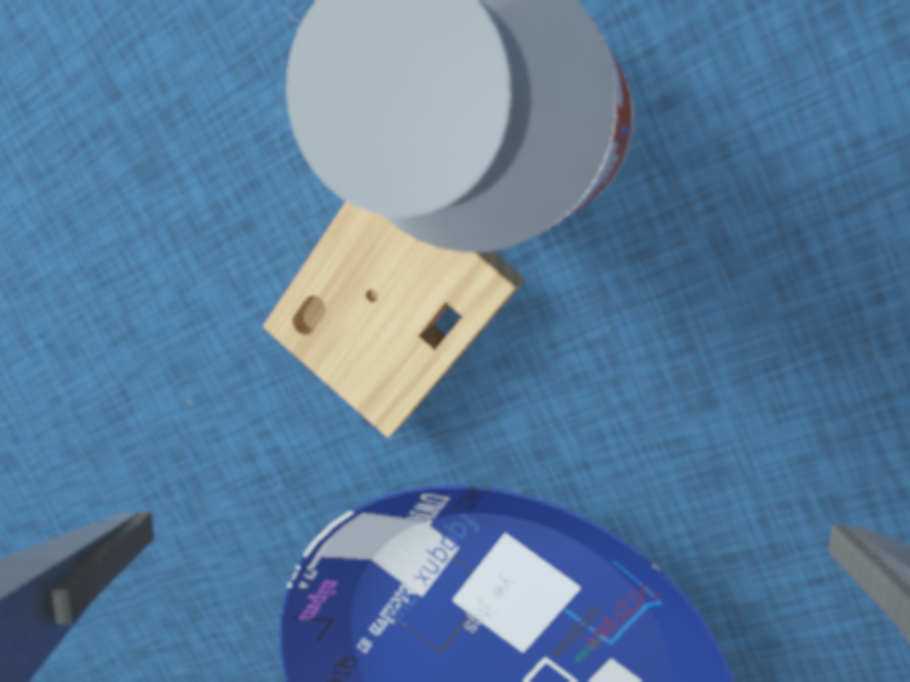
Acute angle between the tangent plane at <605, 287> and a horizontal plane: 0 deg
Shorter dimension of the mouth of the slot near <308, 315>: 0.8 centimeters
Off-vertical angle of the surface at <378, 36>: 90 deg
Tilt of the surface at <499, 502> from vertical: 47 deg
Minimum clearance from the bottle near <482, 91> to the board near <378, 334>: 1.1 centimeters
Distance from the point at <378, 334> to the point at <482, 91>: 11.8 centimeters
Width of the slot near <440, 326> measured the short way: 0.7 centimeters
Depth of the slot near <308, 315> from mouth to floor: 0.7 centimeters
